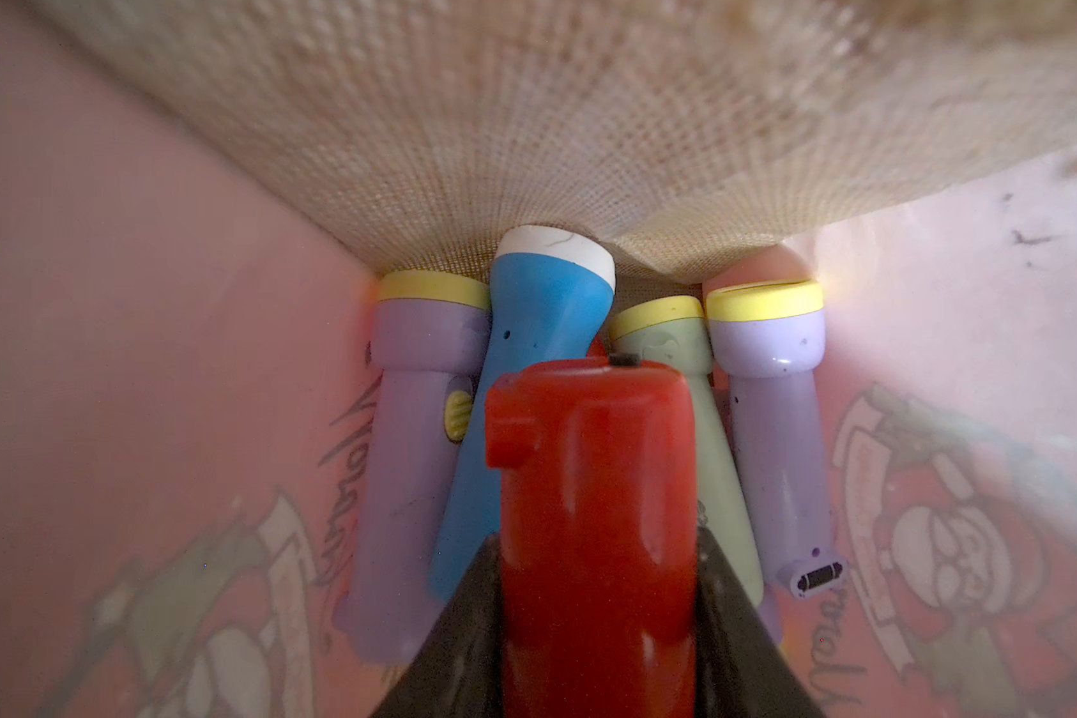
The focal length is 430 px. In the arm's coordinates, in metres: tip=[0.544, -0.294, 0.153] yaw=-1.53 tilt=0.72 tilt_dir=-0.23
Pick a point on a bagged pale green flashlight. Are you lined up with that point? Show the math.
Bagged pale green flashlight: at (723, 471)
Where the gripper would land, going straight down: (589, 562)
Offset right in the image ≈ 0.070 m
Offset up in the image ≈ 0.010 m
Image right, in the arm's axes = (cos(yaw), sin(yaw)) = (cos(-1.53), sin(-1.53)) = (0.041, -0.999)
Image up, in the arm's axes = (-sin(yaw), cos(yaw)) = (0.999, 0.041)
Move = offset right × image right + offset up × image up = 0.070 × (0.041, -0.999) + 0.010 × (0.999, 0.041) = (0.013, -0.070) m
New position = tip + move = (0.544, -0.294) + (0.013, -0.070) = (0.557, -0.364) m
Distance to move = √(0.013² + (-0.070)²) = 0.071 m
Lined up (within 0.02 m)? 0.071 ≥ 0.02, so no
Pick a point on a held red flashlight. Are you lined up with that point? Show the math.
Held red flashlight: at (589, 481)
Where the gripper would land, going straight down: (589, 562)
Offset right in the image ≈ -0.008 m
Offset up in the image ≈ 0.020 m
Image right, in the arm's axes = (cos(yaw), sin(yaw)) = (cos(-1.53), sin(-1.53)) = (0.041, -0.999)
Image up, in the arm's axes = (-sin(yaw), cos(yaw)) = (0.999, 0.041)
Move = offset right × image right + offset up × image up = -0.008 × (0.041, -0.999) + 0.020 × (0.999, 0.041) = (0.020, 0.009) m
New position = tip + move = (0.544, -0.294) + (0.020, 0.009) = (0.564, -0.285) m
Distance to move = √(0.020² + 0.009²) = 0.022 m
Lined up (within 0.02 m)? 0.022 ≥ 0.02, so no
